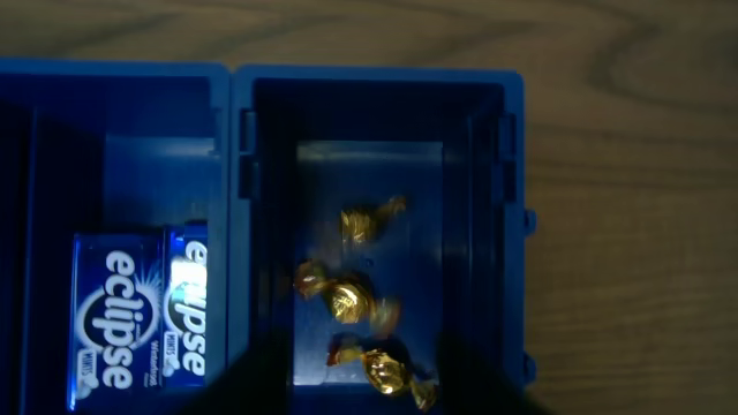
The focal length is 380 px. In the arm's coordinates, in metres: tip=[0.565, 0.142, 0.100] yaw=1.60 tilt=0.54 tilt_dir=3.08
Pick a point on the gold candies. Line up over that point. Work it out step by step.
Gold candies: at (348, 301)
Going straight down, the gripper lands at: (358, 275)
Error right in the picture ≈ -0.005 m
Error up in the picture ≈ -0.013 m
Picture right, in the arm's axes = (cos(yaw), sin(yaw)) = (cos(1.60), sin(1.60)) = (-0.029, 1.000)
Picture up, in the arm's axes = (-sin(yaw), cos(yaw)) = (-1.000, -0.029)
Move = error right × picture right + error up × picture up = -0.005 × (-0.029, 1.000) + (-0.013) × (-1.000, -0.029) = (0.013, -0.005) m
New position = tip + move = (0.565, 0.142) + (0.013, -0.005) = (0.578, 0.137) m
Distance to move = √(0.013² + (-0.005)²) = 0.014 m
Lined up already (within 0.02 m)? 0.014 < 0.02, so yes
